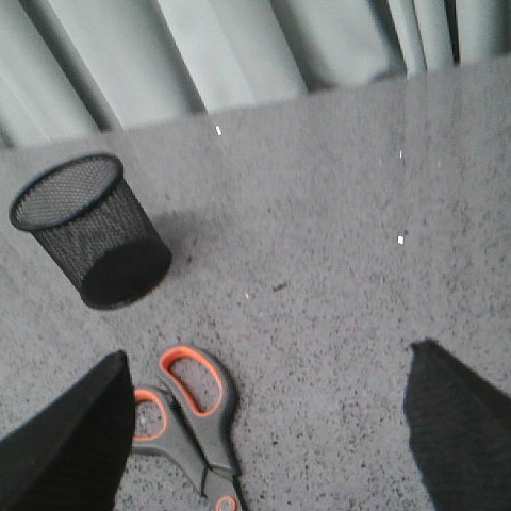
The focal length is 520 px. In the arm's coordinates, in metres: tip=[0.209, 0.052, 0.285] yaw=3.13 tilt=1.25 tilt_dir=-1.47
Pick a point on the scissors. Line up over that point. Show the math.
Scissors: pixel (194, 421)
Going straight down, the gripper lands: below the picture
Gap right in the picture ≈ -0.101 m
Gap up in the picture ≈ 0.103 m
Picture right, in the arm's axes = (cos(yaw), sin(yaw)) = (cos(3.13), sin(3.13)) = (-1.000, 0.012)
Picture up, in the arm's axes = (-sin(yaw), cos(yaw)) = (-0.012, -1.000)
Move = gap right × picture right + gap up × picture up = -0.101 × (-1.000, 0.012) + 0.103 × (-0.012, -1.000) = (0.100, -0.104) m
Goal = tip + move = (0.209, 0.052) + (0.100, -0.104) = (0.309, -0.052) m
Length of the move = √(0.100² + (-0.104)²) = 0.144 m
Lined up before moving (within 0.02 m)? 0.144 ≥ 0.02, so no
